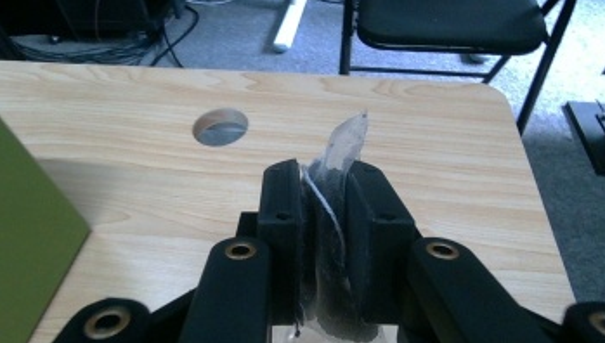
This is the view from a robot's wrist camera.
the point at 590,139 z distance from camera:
44.6 inches
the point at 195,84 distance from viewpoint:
14.8 inches
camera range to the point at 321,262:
3.7 inches
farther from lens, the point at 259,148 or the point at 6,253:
The point at 259,148
